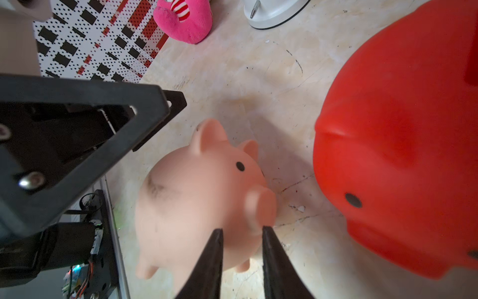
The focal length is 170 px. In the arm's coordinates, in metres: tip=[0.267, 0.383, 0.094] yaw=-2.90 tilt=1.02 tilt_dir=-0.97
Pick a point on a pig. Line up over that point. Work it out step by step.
Pig: pixel (193, 207)
Where the gripper would land: (242, 242)
Gap right in the picture: about -0.021 m
Gap up in the picture: about 0.016 m
Picture right, in the arm's axes = (cos(yaw), sin(yaw)) = (cos(-2.90), sin(-2.90)) = (-0.971, -0.239)
Picture up, in the arm's axes = (-sin(yaw), cos(yaw)) = (0.239, -0.971)
Move = gap right * picture right + gap up * picture up = -0.021 * (-0.971, -0.239) + 0.016 * (0.239, -0.971) = (0.024, -0.011) m
Goal = tip + move = (0.267, 0.383) + (0.024, -0.011) = (0.291, 0.372) m
Length of the move = sqrt(0.024^2 + (-0.011)^2) = 0.026 m
Lined up already (within 0.02 m)? 0.026 >= 0.02, so no
